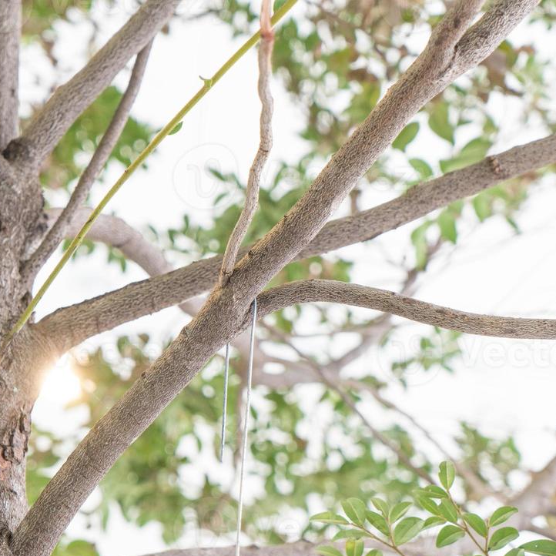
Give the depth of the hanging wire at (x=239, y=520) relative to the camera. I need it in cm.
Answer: 129.9
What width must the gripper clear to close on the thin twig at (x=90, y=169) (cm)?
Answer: 1.8
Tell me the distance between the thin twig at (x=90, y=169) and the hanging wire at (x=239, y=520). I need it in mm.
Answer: 463
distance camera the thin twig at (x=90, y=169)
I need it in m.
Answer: 1.489
